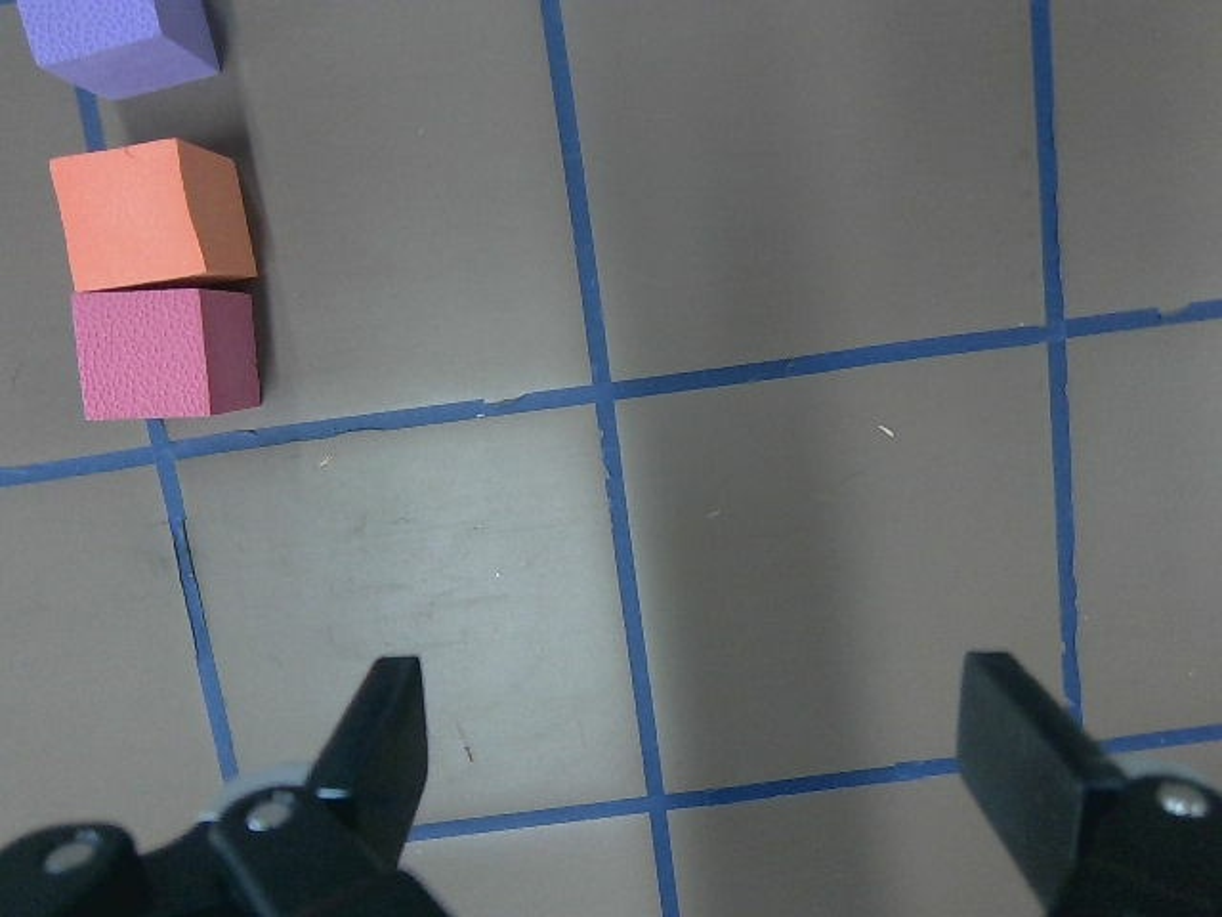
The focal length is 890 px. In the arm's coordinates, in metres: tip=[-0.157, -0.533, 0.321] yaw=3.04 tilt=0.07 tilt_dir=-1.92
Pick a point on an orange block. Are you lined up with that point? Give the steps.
Orange block: at (149, 211)
Spot straight below the gripper: (652, 445)
Error right in the picture ≈ -0.227 m
Error up in the picture ≈ 0.119 m
Picture right, in the arm's axes = (cos(yaw), sin(yaw)) = (cos(3.04), sin(3.04)) = (-0.995, 0.101)
Picture up, in the arm's axes = (-sin(yaw), cos(yaw)) = (-0.101, -0.995)
Move = error right * picture right + error up * picture up = -0.227 * (-0.995, 0.101) + 0.119 * (-0.101, -0.995) = (0.214, -0.141) m
Target = tip + move = (-0.157, -0.533) + (0.214, -0.141) = (0.057, -0.674) m
Distance to move = sqrt(0.214^2 + (-0.141)^2) = 0.256 m
Lined up (within 0.02 m)? 0.256 >= 0.02, so no
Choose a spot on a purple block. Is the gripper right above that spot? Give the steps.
Purple block: at (121, 48)
Spot straight below the gripper: (652, 445)
Error right in the picture ≈ -0.234 m
Error up in the picture ≈ 0.189 m
Picture right, in the arm's axes = (cos(yaw), sin(yaw)) = (cos(3.04), sin(3.04)) = (-0.995, 0.101)
Picture up, in the arm's axes = (-sin(yaw), cos(yaw)) = (-0.101, -0.995)
Move = error right * picture right + error up * picture up = -0.234 * (-0.995, 0.101) + 0.189 * (-0.101, -0.995) = (0.214, -0.212) m
Target = tip + move = (-0.157, -0.533) + (0.214, -0.212) = (0.057, -0.745) m
Distance to move = sqrt(0.214^2 + (-0.212)^2) = 0.301 m
Lined up (within 0.02 m)? 0.301 >= 0.02, so no
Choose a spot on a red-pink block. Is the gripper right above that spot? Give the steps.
Red-pink block: at (159, 352)
Spot straight below the gripper: (652, 445)
Error right in the picture ≈ -0.230 m
Error up in the picture ≈ 0.055 m
Picture right, in the arm's axes = (cos(yaw), sin(yaw)) = (cos(3.04), sin(3.04)) = (-0.995, 0.101)
Picture up, in the arm's axes = (-sin(yaw), cos(yaw)) = (-0.101, -0.995)
Move = error right * picture right + error up * picture up = -0.230 * (-0.995, 0.101) + 0.055 * (-0.101, -0.995) = (0.223, -0.078) m
Target = tip + move = (-0.157, -0.533) + (0.223, -0.078) = (0.066, -0.611) m
Distance to move = sqrt(0.223^2 + (-0.078)^2) = 0.236 m
Lined up (within 0.02 m)? 0.236 >= 0.02, so no
